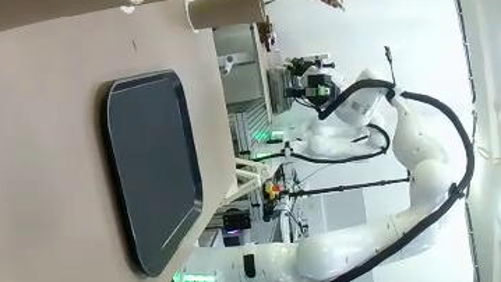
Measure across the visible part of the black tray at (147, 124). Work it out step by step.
Physical size ≈ 25.9 cm
Opposite edges: (136, 78), (171, 256)
Size in the image = √((171 − 136)² + (256 − 78)²) = 181 px
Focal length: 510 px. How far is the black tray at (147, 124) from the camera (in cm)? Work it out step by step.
Depth = focal length × physical size ÷ size in the image = 510 × 25.9 ÷ 181 = 73.0 cm
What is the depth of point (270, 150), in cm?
273.7
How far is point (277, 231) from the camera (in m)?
2.822
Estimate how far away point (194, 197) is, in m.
0.915
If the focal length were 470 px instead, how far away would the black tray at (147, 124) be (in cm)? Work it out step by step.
Depth = focal length × physical size ÷ size in the image = 470 × 25.9 ÷ 181 = 67.3 cm
